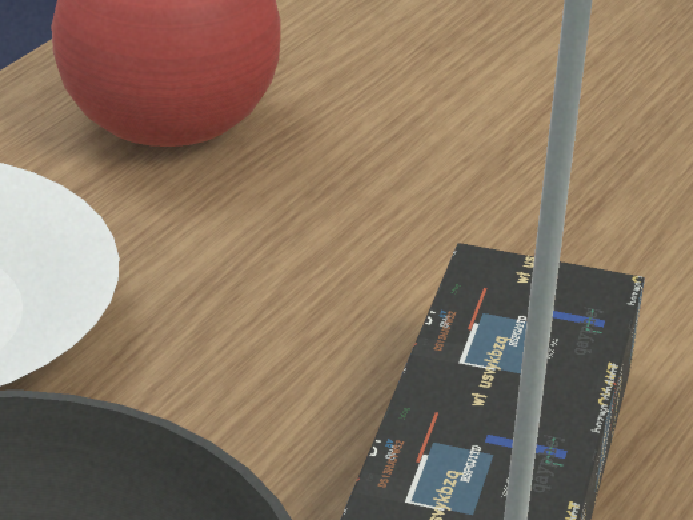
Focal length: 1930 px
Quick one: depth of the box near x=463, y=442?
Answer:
Approx. 52.5 cm
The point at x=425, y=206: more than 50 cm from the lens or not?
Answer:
Yep
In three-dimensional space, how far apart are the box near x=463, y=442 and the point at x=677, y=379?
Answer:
Approx. 11.6 cm
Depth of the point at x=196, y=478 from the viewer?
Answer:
Approx. 50.9 cm
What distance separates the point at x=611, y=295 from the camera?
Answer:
Approx. 58.6 cm
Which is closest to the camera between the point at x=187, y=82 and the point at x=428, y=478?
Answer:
The point at x=428, y=478
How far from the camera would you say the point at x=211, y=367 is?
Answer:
Approx. 60.9 cm
